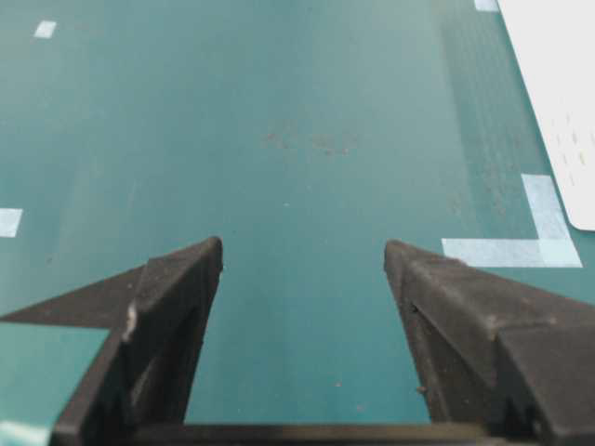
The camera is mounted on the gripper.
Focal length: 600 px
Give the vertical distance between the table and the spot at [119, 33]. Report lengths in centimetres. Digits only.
0.0
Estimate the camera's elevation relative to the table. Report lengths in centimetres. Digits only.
25.3
